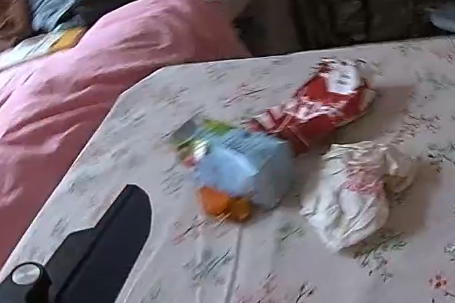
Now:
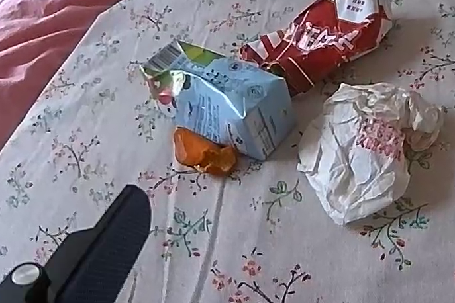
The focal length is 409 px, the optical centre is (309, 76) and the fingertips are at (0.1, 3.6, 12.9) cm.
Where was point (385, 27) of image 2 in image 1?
[369, 96]
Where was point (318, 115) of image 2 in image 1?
[315, 170]
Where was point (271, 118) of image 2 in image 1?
[277, 175]
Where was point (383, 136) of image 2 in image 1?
[366, 181]
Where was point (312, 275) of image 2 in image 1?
[315, 290]
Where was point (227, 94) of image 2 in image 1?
[241, 157]
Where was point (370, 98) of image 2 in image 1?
[355, 153]
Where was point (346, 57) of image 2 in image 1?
[336, 123]
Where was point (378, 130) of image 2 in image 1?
[362, 177]
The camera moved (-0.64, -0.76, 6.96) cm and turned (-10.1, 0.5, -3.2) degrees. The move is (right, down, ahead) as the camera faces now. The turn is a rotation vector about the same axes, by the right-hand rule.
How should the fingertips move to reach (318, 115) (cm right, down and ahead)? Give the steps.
In image 1: (315, 170)
Lens distortion: too large to triangulate
Estimated depth ~ 26.9 cm
Right of the camera = (x - centre x) * depth / focal length = (318 - 309) * 26.9 / 409 = 0.6 cm
Down from the camera = (y - centre y) * depth / focal length = (115 - 76) * 26.9 / 409 = 2.6 cm
From the fingertips = (right, down, depth) - fingertips = (0.6, 2.6, 26.9) - (0.1, 3.6, 12.9) = (0.5, -1.0, 14.0) cm
If I closed now, would that point be between the fingertips? no
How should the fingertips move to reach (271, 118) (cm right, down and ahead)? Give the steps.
In image 1: (277, 175)
Lens distortion: too large to triangulate
Estimated depth ~ 26.1 cm
Right of the camera = (x - centre x) * depth / focal length = (271 - 309) * 26.1 / 409 = -2.4 cm
Down from the camera = (y - centre y) * depth / focal length = (118 - 76) * 26.1 / 409 = 2.7 cm
From the fingertips = (right, down, depth) - fingertips = (-2.4, 2.7, 26.1) - (0.1, 3.6, 12.9) = (-2.5, -0.9, 13.2) cm
If I closed now, would that point be between the fingertips? no
